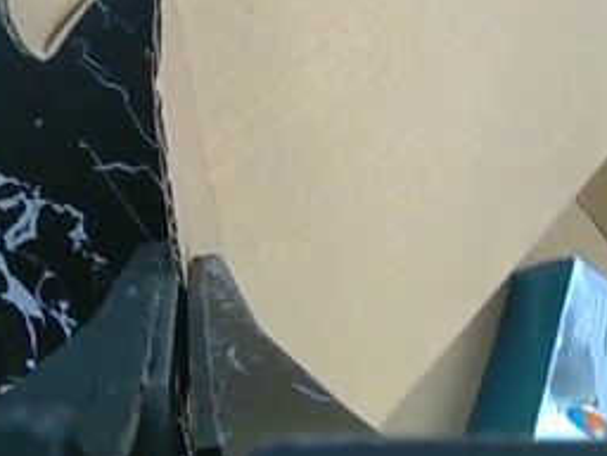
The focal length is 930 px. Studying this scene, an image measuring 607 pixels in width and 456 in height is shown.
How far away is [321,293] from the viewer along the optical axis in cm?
22.8

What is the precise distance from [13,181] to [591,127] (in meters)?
0.206

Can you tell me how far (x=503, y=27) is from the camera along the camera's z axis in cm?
26.0

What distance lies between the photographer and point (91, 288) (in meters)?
0.314

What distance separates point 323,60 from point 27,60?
0.532 ft

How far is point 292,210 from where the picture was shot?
203mm

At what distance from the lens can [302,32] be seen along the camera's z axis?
183mm

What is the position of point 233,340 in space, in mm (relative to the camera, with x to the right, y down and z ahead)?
(-8, 12, 101)

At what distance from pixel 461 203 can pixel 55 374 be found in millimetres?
199

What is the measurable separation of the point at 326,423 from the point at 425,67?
0.535ft

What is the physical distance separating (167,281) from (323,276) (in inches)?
4.19

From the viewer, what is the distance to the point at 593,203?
455mm

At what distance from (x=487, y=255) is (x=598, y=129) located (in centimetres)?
8.1

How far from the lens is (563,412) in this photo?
0.366 metres

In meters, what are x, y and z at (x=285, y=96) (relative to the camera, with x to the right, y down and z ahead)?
(-0.004, -0.027, 0.186)

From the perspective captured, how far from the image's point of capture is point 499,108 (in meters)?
0.274

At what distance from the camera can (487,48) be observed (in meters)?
0.255

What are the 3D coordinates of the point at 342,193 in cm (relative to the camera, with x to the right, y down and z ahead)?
(0.9, -0.8, 21.8)
